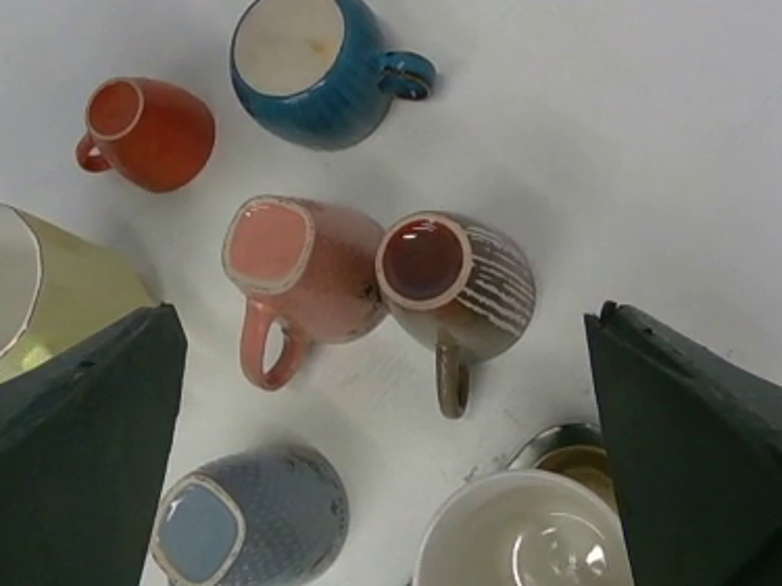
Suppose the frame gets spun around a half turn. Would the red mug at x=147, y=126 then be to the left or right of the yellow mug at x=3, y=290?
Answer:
left
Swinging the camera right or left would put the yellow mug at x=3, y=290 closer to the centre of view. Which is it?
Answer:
left
